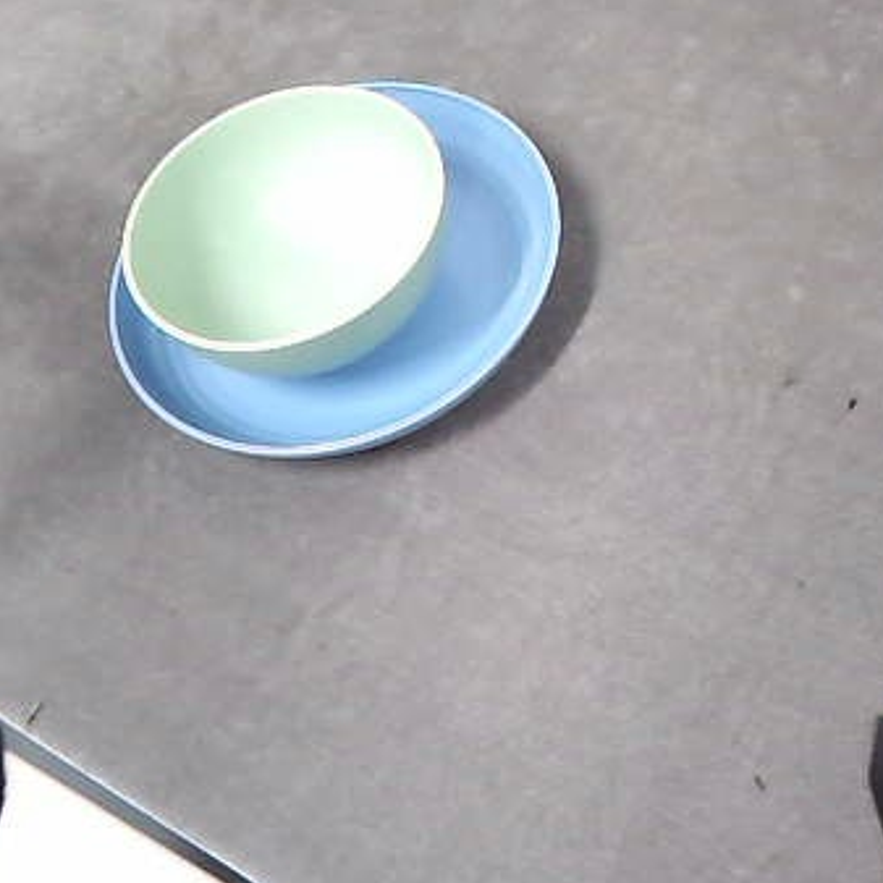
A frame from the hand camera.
Q: From the tips of the fingers, how far forward along the approach axis is the blue plate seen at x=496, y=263 (metres)? Use a full sentence.
A: The fingertips would draw level with the blue plate after a forward move of 0.396 meters.
Q: How far is the fingertip position from the bowl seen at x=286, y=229 (metres)? Tell me briefly.
A: Distance from the fingertips to the bowl: 0.437 meters.
Q: How far laterally do the gripper fingers have to travel to be aligned with the blue plate (metres)? Use a full sentence.
A: The arm's lateral step to align the jaws with the blue plate is 0.025 meters to the right.
